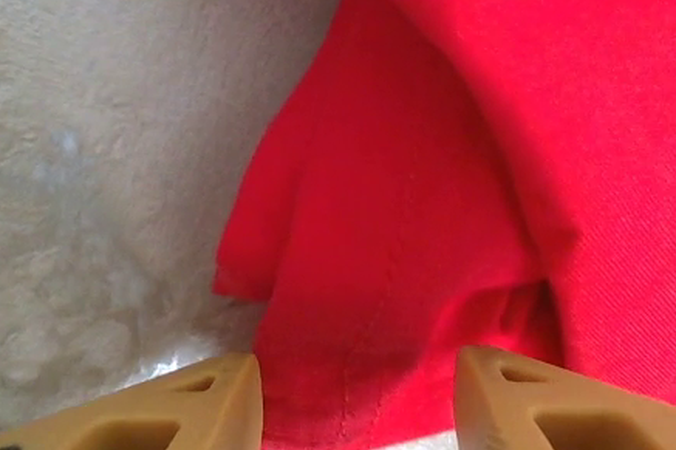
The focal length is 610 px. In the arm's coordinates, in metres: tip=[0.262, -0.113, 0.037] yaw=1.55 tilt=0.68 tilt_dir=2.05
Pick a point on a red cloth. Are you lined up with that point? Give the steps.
Red cloth: at (556, 144)
Where the gripper would land if lowered vertically: (335, 362)
Offset right in the picture ≈ 0.026 m
Offset up in the picture ≈ 0.036 m
Picture right, in the arm's axes = (cos(yaw), sin(yaw)) = (cos(1.55), sin(1.55)) = (0.021, 1.000)
Picture up, in the arm's axes = (-sin(yaw), cos(yaw)) = (-1.000, 0.021)
Move = offset right × picture right + offset up × picture up = 0.026 × (0.021, 1.000) + 0.036 × (-1.000, 0.021) = (-0.035, 0.027) m
Target = tip + move = (0.262, -0.113) + (-0.035, 0.027) = (0.227, -0.086) m
Distance to move = √((-0.035)² + 0.027²) = 0.044 m
Lined up (within 0.02 m)? 0.044 ≥ 0.02, so no
